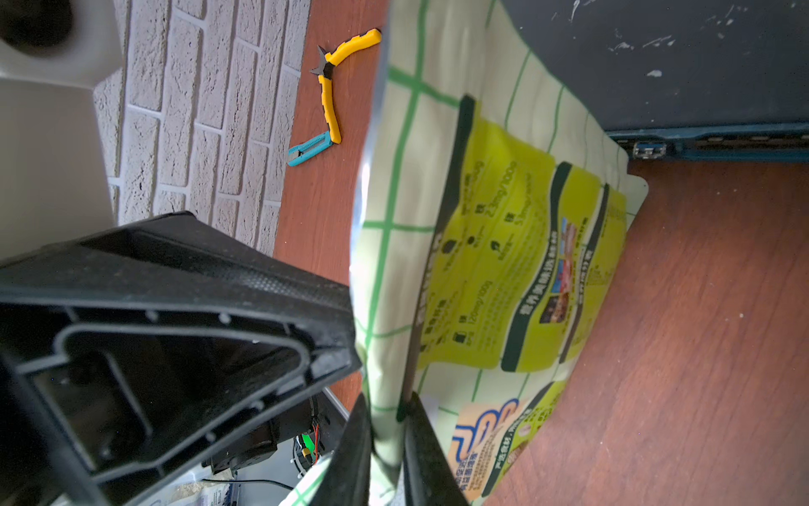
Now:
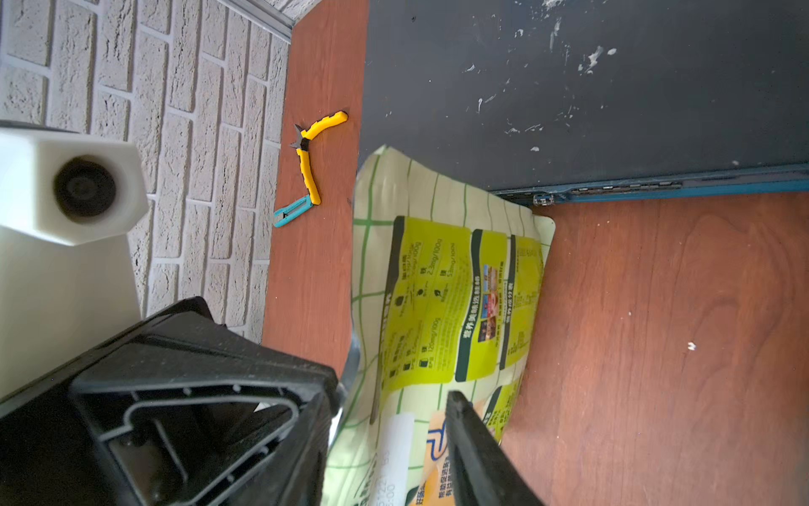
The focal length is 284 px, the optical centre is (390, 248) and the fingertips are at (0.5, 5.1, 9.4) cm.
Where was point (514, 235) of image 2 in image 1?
[608, 184]
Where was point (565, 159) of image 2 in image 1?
[704, 88]
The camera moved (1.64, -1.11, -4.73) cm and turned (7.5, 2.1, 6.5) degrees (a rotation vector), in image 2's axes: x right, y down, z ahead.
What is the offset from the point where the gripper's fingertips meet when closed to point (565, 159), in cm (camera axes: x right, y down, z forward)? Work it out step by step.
Match in image 1: (704, 88)
Lens distortion: small
Without the rotation = (704, 88) rotated by (-7.5, -2.1, -6.5) degrees = (646, 109)
Shift in x = 646 - 565 = 81 px
Pixels from centre = 646 - 390 = 256 px
Depth = (focal length · move right - pixels from centre · move ahead) / shift = (284 · 1.64 - 256 · (-4.73)) / 81 = (465.76 - (-1210.88)) / 81 = 1676.64 / 81 = 20.7 cm
Right of the camera ≈ 12.8 cm
Down from the camera ≈ -6.1 cm
From the fingertips = (right, down, depth) - fingertips = (12.8, -6.1, 20.7) - (0.5, 5.1, 9.4) = (12.3, -11.2, 11.3) cm
Is that point where the fingertips would close? no
